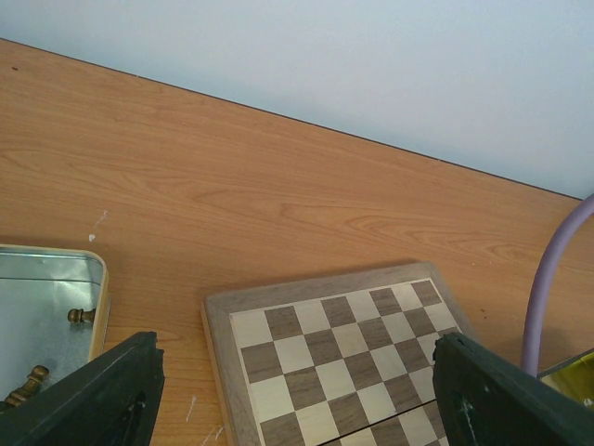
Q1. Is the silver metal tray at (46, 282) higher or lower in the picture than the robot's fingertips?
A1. The silver metal tray at (46, 282) is higher in the picture.

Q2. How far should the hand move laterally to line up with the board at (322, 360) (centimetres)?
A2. It's 2.2 centimetres right.

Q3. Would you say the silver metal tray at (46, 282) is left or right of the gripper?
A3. Easy: left.

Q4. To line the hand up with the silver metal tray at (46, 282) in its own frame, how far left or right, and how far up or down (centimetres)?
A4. You'd move 21.5 centimetres left and 10.3 centimetres down.

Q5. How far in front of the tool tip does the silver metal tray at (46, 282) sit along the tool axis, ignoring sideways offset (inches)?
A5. Roughly 7.2 inches.

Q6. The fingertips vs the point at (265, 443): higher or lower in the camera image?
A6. The fingertips are higher in the camera image.

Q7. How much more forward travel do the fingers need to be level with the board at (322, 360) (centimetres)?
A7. It's 17.5 centimetres.

